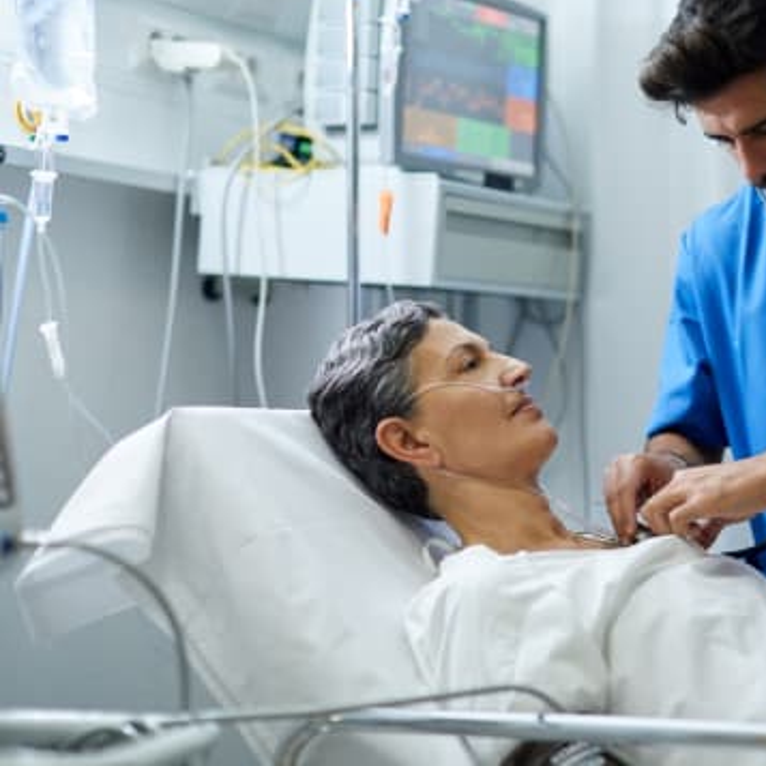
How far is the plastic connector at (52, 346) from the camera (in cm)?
226.6
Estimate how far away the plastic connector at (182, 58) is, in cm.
282.6
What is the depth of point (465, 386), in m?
1.864
